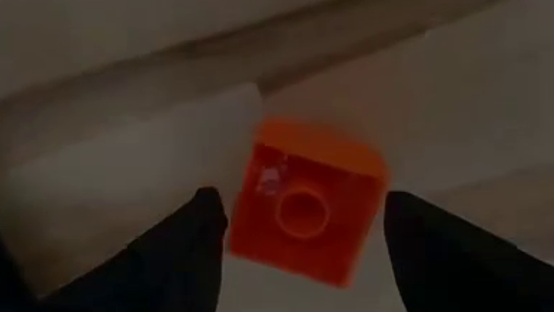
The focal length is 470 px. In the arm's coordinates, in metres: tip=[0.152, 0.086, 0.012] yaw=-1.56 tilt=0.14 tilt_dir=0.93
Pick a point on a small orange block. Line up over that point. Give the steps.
Small orange block: at (305, 199)
Where the gripper would land: (310, 214)
Gap right in the image ≈ -0.002 m
Gap up in the image ≈ 0.006 m
Image right, in the arm's axes = (cos(yaw), sin(yaw)) = (cos(-1.56), sin(-1.56)) = (0.011, -1.000)
Image up, in the arm's axes = (-sin(yaw), cos(yaw)) = (1.000, 0.011)
Move = gap right × image right + gap up × image up = -0.002 × (0.011, -1.000) + 0.006 × (1.000, 0.011) = (0.006, 0.002) m
New position = tip + move = (0.152, 0.086) + (0.006, 0.002) = (0.158, 0.088) m
Length of the move = √(0.006² + 0.002²) = 0.006 m
Lined up before the move (within 0.02 m)? 0.006 < 0.02, so yes
